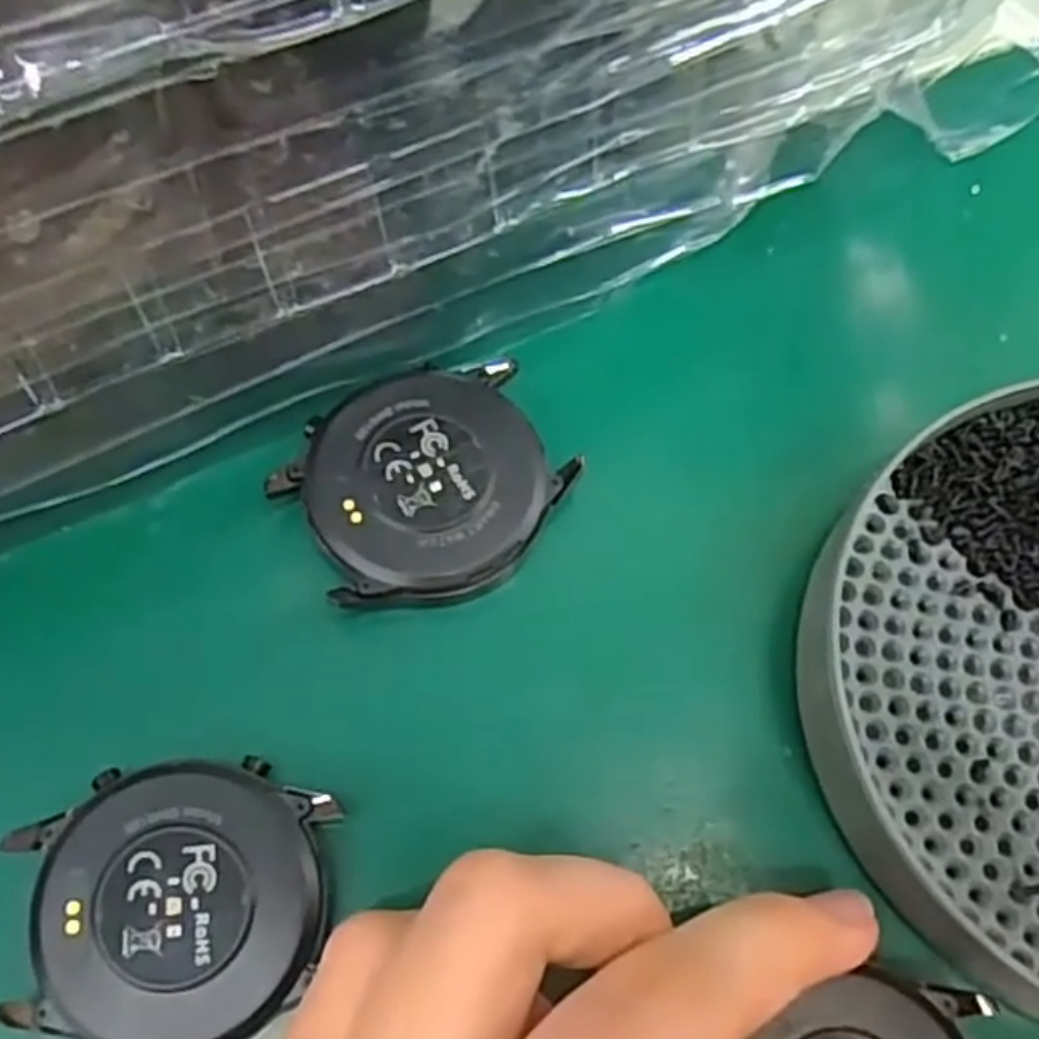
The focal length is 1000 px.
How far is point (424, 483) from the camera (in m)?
0.180
